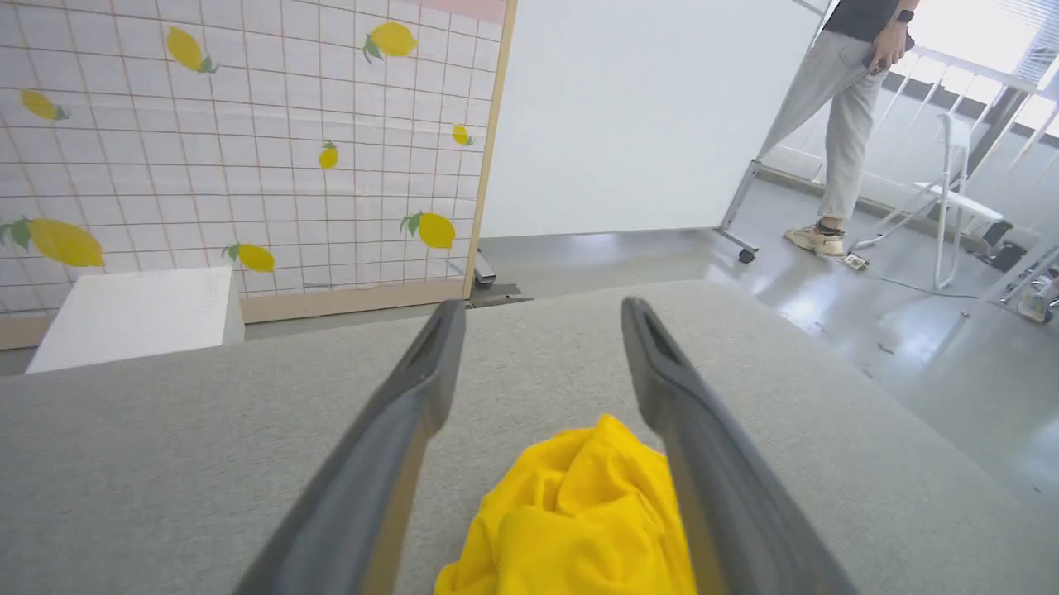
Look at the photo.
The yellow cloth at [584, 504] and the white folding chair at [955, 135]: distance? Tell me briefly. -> approx 293.7cm
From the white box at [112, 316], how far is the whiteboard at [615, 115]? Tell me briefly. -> Somewhere around 116.5cm.
